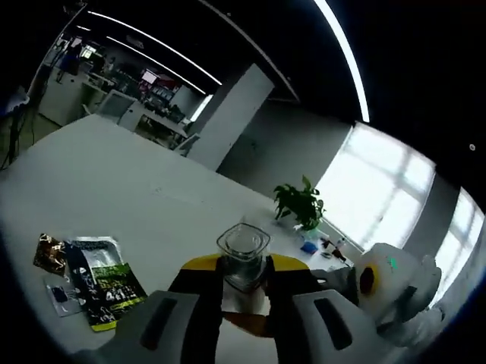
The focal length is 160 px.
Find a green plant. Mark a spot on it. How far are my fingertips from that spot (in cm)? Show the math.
Where the fingertips would meet: at (243, 244), depth ≈ 12.4 cm
Green plant: at (301, 202), depth ≈ 99.1 cm
Forward = object depth − fingertip depth = 99.1 − 12.4 = 86.7 cm
Right of the fingertips ≈ 35.5 cm
Down from the fingertips ≈ 8.0 cm
Straight-line distance = √(forward² + right² + down²) = √(86.7² + 35.5² + 8.0²) = 94.0 cm
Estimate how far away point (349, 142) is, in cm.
235.3
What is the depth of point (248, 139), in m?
3.838
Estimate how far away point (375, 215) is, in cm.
176.3
